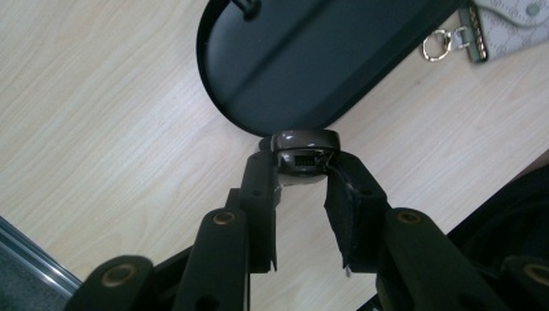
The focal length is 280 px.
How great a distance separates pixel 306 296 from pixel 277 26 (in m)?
0.29

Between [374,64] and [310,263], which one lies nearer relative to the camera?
[374,64]

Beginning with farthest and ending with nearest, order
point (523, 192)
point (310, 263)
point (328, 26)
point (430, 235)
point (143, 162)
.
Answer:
point (523, 192) → point (310, 263) → point (143, 162) → point (328, 26) → point (430, 235)

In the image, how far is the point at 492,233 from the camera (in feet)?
1.17

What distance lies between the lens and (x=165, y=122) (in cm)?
28.1

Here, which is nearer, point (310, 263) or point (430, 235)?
point (430, 235)

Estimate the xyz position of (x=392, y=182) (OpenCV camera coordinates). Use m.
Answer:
(0.126, 0.028, 0.299)

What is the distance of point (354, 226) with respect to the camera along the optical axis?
3.08 inches

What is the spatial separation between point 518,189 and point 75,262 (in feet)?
1.76

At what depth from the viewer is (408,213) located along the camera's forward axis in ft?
0.24

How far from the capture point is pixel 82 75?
0.27 metres

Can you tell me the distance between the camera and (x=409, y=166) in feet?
0.97

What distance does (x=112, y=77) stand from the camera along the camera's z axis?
27.2 cm

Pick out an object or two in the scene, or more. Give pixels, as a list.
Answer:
- dark watch (304, 152)

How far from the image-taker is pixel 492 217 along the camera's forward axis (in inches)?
14.05

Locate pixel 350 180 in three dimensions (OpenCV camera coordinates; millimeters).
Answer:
(23, 8, 86)

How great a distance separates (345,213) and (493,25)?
0.28 meters

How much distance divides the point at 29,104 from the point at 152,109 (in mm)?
120
